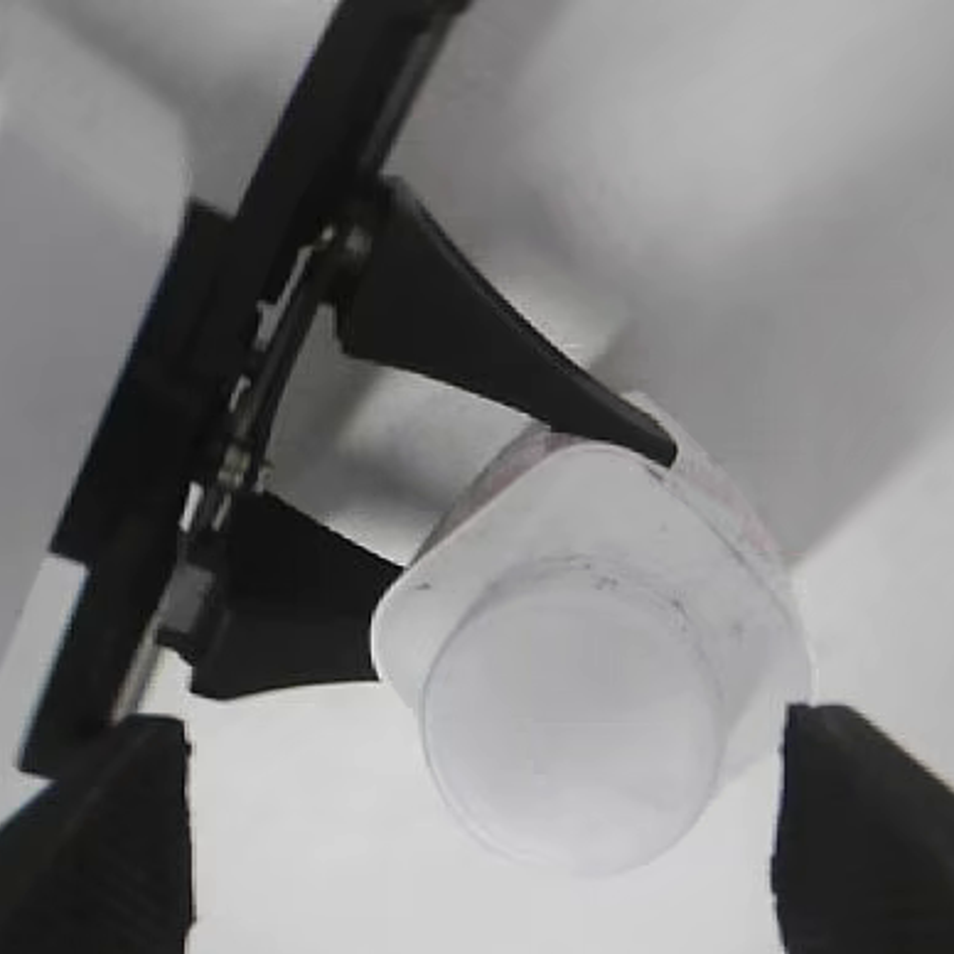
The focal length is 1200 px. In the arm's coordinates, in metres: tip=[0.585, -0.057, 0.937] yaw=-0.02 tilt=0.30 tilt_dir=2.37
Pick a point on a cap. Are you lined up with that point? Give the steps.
Cap: at (571, 714)
Where the gripper would land: (545, 673)
Offset right in the picture ≈ 0.003 m
Offset up in the picture ≈ -0.005 m
Picture right, in the arm's axes = (cos(yaw), sin(yaw)) = (cos(-0.02), sin(-0.02)) = (1.000, -0.020)
Picture up, in the arm's axes = (-sin(yaw), cos(yaw)) = (0.020, 1.000)
Move = offset right · picture right + offset up · picture up = 0.003 · (1.000, -0.020) + (-0.005) · (0.020, 1.000) = (0.003, -0.005) m
New position = tip + move = (0.585, -0.057) + (0.003, -0.005) = (0.588, -0.062) m
Distance to move = √(0.003² + (-0.005)²) = 0.006 m
Lined up (within 0.02 m)? 0.006 < 0.02, so yes
